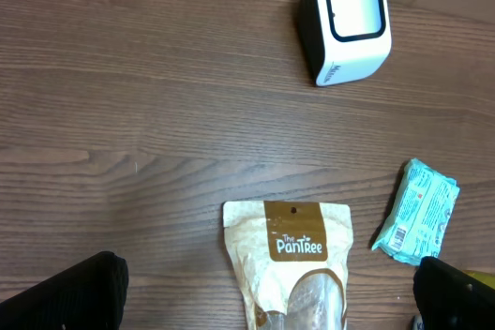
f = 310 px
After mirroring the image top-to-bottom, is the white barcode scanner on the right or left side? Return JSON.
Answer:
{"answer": "right"}
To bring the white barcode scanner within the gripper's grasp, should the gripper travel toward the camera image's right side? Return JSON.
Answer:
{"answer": "yes"}
